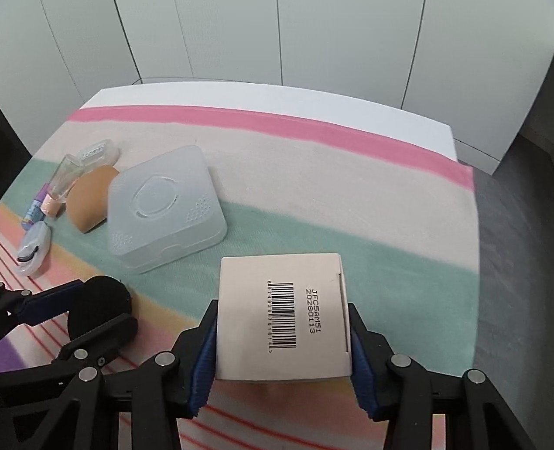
> The surface at (145,190) is less than 11 in from camera, true?
Options: No | Yes
Yes
> Please tell me whether the surface at (374,122) or the surface at (320,79) is farther from the camera.
Options: the surface at (374,122) | the surface at (320,79)
the surface at (320,79)
> Find the distance between the surface at (392,81) and the camera.
Options: 29.6 in | 18.5 in | 47.3 in
29.6 in
> Can you tell if the surface at (180,130) is closer to the camera than the surface at (477,241)?
Options: Yes | No
No
> Estimate the camera's range to the surface at (402,131).
Options: 18.7 in | 8.9 in
8.9 in
> For the log: distance between the surface at (392,81) and the surface at (402,131)?
Options: 89.7 in | 28.0 in | 50.1 in | 160.5 in
28.0 in
> Using depth, how far is the surface at (374,122) from the surface at (320,79)?
Options: 30.8 in | 60.7 in
30.8 in
